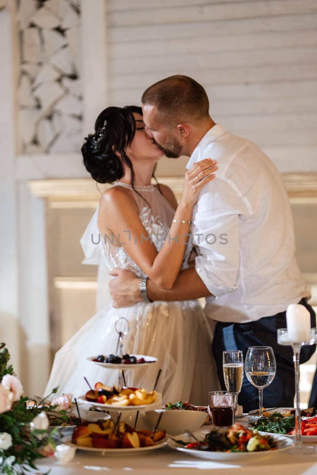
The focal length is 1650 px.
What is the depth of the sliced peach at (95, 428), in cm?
391.7
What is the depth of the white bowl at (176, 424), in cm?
406.0
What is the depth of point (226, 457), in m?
3.83
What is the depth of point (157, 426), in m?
4.01
